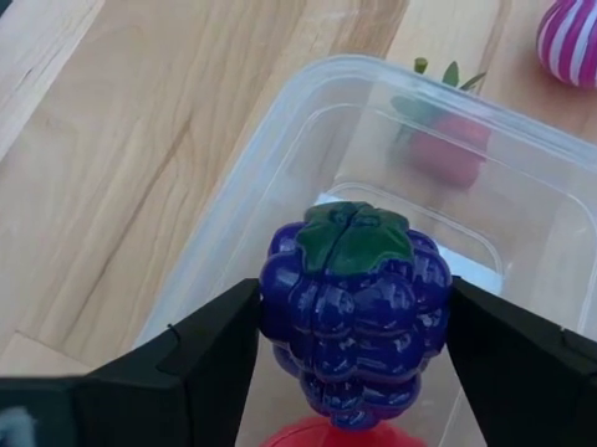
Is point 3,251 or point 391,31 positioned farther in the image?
point 391,31

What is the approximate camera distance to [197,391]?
0.208ft

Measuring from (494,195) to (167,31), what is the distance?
0.576ft

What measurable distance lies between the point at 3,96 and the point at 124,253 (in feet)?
0.338

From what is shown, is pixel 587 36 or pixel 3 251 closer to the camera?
pixel 587 36

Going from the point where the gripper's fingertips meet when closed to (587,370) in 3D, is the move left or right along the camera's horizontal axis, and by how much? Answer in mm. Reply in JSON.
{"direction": "right", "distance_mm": 28}

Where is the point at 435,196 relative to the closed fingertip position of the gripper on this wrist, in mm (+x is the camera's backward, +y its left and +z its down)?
(-65, -46, -30)

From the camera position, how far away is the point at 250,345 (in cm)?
9.2

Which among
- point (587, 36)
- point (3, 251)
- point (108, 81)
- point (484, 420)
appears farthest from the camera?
point (108, 81)

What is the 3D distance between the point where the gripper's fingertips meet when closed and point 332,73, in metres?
0.076

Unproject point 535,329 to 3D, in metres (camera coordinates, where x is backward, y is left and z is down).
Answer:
(-0.070, -0.043, 0.019)

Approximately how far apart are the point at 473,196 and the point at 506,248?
0.086 feet

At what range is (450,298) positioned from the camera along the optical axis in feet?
0.309

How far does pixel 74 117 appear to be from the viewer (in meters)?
0.191

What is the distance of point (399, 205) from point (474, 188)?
0.110 feet

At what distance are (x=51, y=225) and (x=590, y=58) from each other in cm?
23.2

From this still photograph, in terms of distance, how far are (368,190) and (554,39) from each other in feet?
0.320

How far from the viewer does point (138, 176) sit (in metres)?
0.181

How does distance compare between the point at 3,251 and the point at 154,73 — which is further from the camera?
the point at 154,73

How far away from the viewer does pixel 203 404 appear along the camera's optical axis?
0.066 meters

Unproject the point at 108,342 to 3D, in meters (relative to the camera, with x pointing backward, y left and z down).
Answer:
(-0.163, 0.076, 0.048)

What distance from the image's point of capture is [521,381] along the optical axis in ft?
0.222

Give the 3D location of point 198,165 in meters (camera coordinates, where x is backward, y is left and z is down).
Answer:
(-0.182, 0.045, -0.026)

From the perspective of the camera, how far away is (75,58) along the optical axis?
20.0cm

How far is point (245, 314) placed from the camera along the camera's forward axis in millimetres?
87

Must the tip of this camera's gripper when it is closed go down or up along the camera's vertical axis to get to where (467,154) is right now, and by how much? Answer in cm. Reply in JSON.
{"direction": "up", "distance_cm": 4.5}

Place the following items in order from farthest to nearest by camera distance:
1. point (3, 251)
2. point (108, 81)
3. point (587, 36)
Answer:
point (108, 81)
point (3, 251)
point (587, 36)
